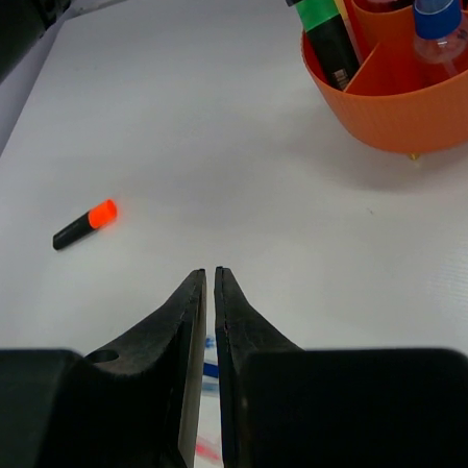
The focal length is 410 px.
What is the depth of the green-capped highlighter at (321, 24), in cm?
28.1
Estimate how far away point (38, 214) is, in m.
0.596
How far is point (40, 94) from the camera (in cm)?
74.4
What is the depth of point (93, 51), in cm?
69.6
